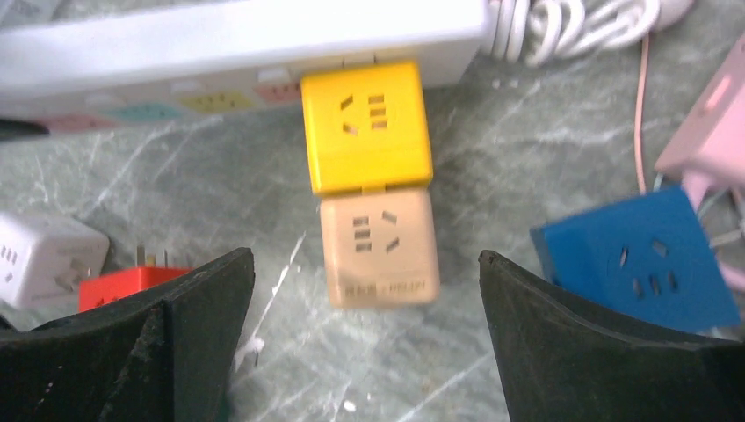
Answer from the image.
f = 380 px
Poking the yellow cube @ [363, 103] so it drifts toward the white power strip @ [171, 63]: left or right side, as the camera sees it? Right.
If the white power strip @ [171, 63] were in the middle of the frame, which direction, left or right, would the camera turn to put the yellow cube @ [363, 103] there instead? Right.
